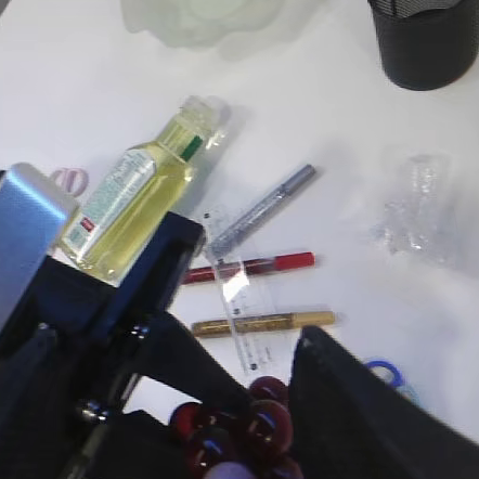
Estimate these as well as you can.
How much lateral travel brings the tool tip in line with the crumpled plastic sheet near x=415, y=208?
Right by 20.9 cm
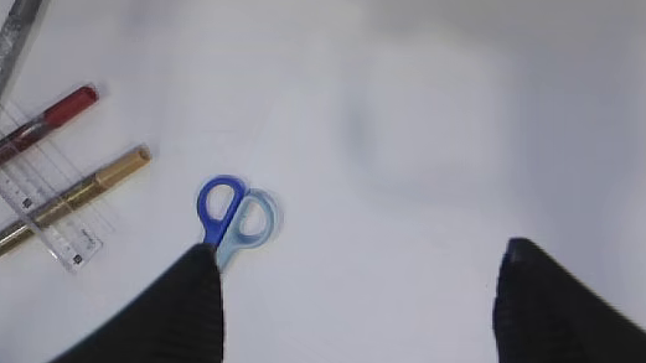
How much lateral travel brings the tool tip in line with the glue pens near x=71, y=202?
Left by 17.9 cm
